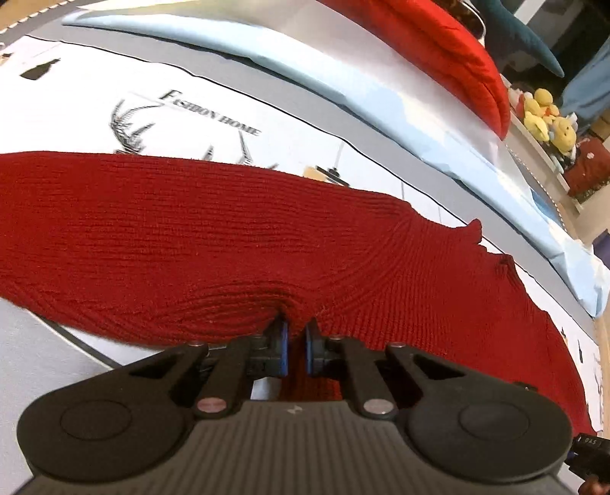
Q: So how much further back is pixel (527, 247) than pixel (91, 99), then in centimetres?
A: Roughly 26.0 cm.
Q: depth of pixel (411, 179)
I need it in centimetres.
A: Roughly 37.2 cm.
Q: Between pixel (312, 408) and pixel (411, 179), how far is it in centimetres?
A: Roughly 37.7 cm.
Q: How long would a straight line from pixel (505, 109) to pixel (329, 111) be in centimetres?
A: Roughly 45.9 cm.
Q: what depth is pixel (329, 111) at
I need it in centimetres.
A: Roughly 37.9 cm.
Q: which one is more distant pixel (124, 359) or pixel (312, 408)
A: Pixel (124, 359).
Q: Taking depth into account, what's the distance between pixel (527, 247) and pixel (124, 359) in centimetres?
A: Roughly 70.5 cm.
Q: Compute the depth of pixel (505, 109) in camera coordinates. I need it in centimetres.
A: Roughly 46.3 cm.
